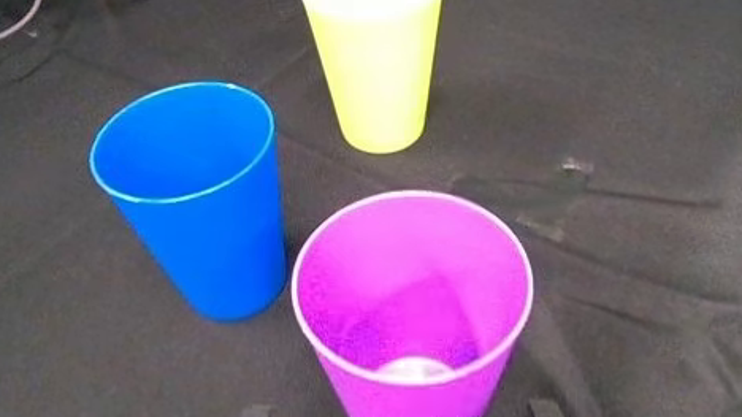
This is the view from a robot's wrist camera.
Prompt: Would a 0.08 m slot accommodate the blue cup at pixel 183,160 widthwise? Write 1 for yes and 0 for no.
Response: 1

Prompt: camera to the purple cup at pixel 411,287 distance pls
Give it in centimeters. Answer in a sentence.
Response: The purple cup at pixel 411,287 lies at roughly 21.2 cm from the camera.

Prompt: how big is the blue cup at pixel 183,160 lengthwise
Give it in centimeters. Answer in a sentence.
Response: Measured along its longest side, the blue cup at pixel 183,160 is about 8.9 cm.

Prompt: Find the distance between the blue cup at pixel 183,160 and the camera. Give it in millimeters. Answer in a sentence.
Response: Measured from the camera, the blue cup at pixel 183,160 is 252 mm away.

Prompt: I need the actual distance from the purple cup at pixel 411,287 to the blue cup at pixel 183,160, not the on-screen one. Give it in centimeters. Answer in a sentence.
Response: The direct distance between the purple cup at pixel 411,287 and the blue cup at pixel 183,160 works out to 10.8 cm.

